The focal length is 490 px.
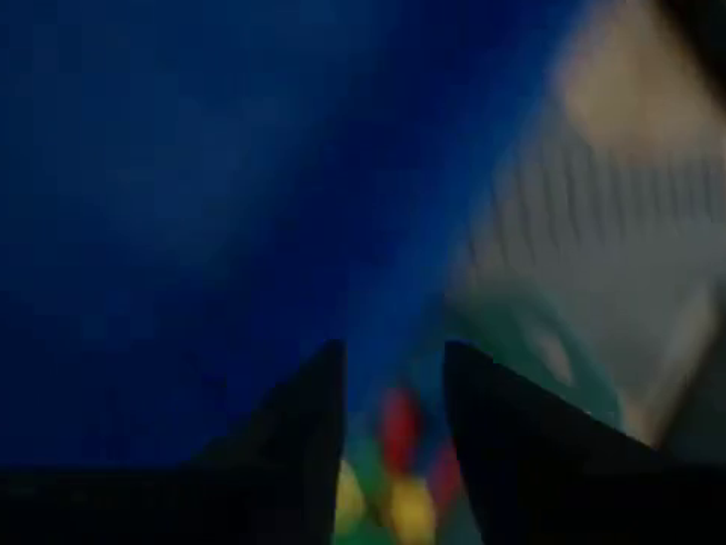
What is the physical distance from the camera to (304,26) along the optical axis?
0.333m

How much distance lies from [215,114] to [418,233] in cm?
18.8

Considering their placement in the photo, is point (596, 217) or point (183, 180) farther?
point (596, 217)

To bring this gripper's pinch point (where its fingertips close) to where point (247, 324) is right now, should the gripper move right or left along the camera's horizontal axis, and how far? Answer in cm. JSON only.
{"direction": "left", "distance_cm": 7.0}

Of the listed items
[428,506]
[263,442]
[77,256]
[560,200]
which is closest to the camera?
[263,442]

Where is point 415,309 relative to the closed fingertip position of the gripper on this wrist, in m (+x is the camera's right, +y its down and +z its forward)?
(0.012, -0.006, 0.073)

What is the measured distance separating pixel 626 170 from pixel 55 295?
0.544m

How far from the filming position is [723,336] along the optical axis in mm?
604

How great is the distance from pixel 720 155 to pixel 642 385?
30.3 cm

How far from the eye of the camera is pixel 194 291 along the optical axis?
312mm

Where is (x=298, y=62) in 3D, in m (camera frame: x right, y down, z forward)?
(-0.044, -0.142, 0.332)

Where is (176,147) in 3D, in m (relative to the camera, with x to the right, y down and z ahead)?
(-0.119, -0.080, 0.310)

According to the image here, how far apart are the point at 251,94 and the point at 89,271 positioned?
153mm

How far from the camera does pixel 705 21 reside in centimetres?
55.6

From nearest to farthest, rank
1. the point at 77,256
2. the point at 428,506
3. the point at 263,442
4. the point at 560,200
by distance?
the point at 263,442
the point at 77,256
the point at 428,506
the point at 560,200

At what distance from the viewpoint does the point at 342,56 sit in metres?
0.334

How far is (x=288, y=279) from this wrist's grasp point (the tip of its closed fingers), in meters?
0.157

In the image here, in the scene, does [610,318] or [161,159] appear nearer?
[161,159]

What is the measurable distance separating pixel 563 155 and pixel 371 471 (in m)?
0.356

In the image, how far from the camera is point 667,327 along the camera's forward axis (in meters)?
0.562

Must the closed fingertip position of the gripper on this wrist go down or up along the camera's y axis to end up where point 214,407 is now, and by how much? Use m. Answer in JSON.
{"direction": "down", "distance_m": 0.044}

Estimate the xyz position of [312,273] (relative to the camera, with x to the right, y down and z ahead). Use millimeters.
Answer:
(-25, 0, 244)

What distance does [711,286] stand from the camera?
59.5cm

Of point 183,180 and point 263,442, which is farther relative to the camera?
point 183,180

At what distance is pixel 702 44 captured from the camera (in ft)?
1.862

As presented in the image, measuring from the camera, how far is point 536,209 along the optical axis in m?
0.481

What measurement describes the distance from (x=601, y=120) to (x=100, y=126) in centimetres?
47.3
